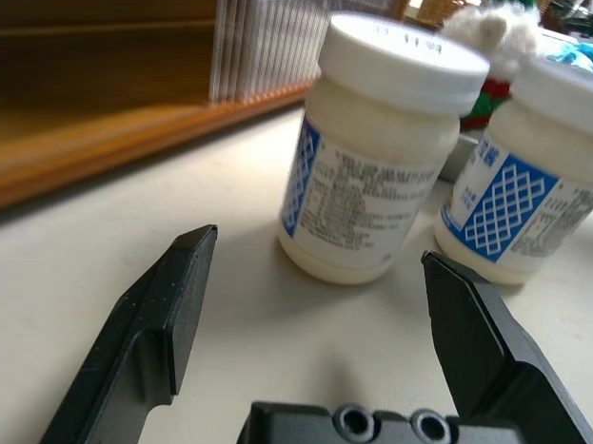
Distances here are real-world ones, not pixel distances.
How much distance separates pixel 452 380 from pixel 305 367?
5.6cm

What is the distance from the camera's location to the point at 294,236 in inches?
6.24

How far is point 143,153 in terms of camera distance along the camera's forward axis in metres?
0.200

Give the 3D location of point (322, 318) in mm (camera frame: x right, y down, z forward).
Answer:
(10, 38, 150)

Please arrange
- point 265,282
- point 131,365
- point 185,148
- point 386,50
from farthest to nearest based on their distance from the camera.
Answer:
point 185,148 → point 265,282 → point 386,50 → point 131,365

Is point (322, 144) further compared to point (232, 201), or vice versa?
point (232, 201)

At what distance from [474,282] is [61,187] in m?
0.176

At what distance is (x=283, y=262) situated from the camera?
0.169 m

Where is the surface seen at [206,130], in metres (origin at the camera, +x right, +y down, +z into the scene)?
(-0.056, -0.057, 0.233)

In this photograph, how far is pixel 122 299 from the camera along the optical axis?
2.93 inches

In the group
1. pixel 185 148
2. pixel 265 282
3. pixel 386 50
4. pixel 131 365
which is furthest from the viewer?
pixel 185 148

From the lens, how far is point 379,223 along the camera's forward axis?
14.1 centimetres

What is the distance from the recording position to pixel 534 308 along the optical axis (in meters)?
0.186

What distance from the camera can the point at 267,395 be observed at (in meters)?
0.120

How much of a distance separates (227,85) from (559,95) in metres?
0.185

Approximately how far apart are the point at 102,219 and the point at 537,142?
0.619 ft

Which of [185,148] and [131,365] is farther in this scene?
[185,148]

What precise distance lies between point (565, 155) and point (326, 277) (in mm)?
108

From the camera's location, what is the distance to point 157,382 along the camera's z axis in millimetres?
74

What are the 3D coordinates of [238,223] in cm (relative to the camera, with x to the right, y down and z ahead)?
(-2.8, 0.1, 18.3)

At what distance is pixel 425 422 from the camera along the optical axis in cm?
6.1

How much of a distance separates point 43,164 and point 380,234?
0.147 meters
